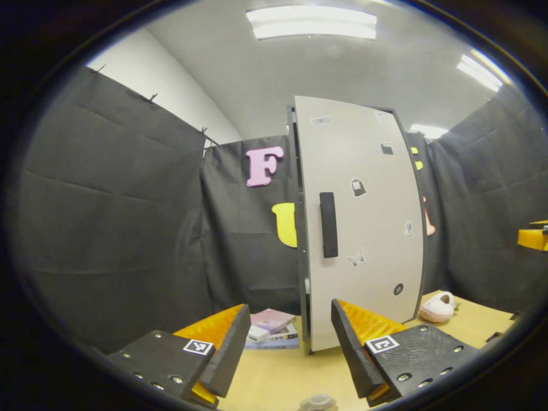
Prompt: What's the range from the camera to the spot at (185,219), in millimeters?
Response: Around 1080mm.

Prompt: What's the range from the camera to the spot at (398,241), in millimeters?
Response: Around 364mm.

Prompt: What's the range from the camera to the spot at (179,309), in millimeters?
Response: Around 788mm.

